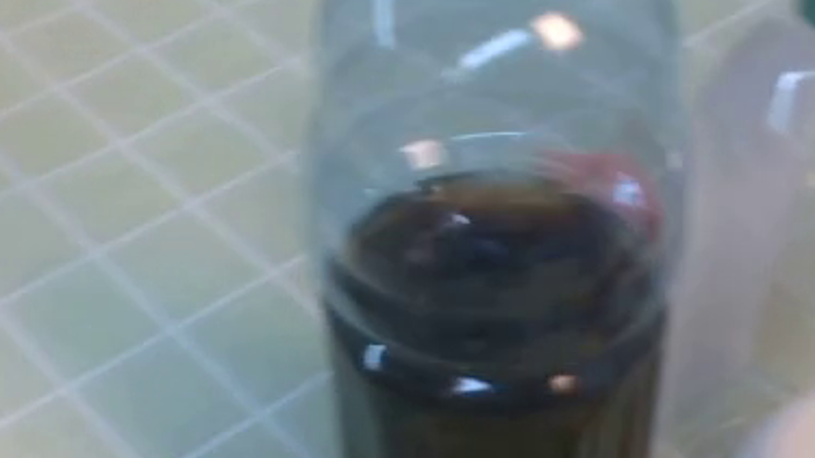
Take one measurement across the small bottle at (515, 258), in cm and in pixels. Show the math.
True size ≈ 6.8 cm
Edge pixels: (316, 258), (674, 258)
Size in the image = 674 - 316 = 358 px
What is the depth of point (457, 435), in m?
0.253
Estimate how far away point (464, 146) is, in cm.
22.2
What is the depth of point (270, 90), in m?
0.485
